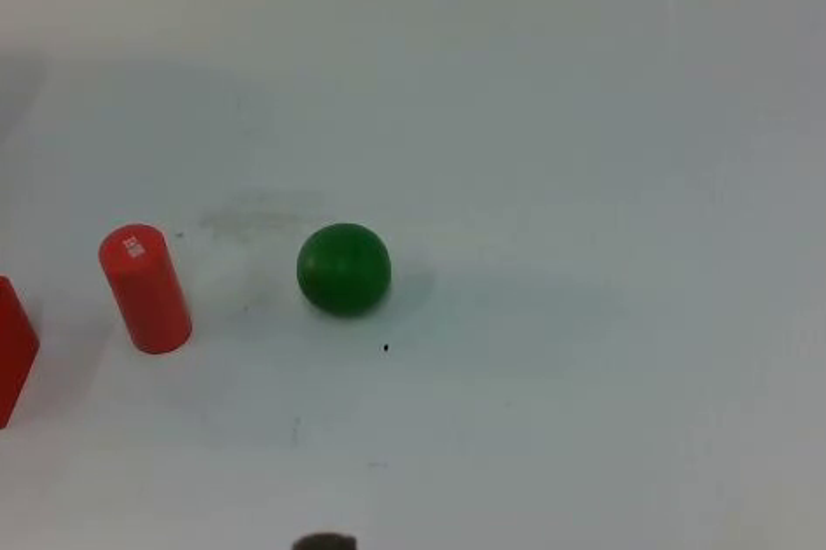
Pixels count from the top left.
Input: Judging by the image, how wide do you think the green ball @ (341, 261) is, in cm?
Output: Somewhere near 4.3 cm.
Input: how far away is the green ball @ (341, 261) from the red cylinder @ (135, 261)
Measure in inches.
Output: Approximately 3.6 in.
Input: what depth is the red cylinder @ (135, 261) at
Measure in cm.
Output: Looks like 45.9 cm.
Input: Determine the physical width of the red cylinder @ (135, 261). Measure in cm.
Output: 2.8 cm, roughly.
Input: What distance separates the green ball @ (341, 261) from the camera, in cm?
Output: It's roughly 48.9 cm from the lens.
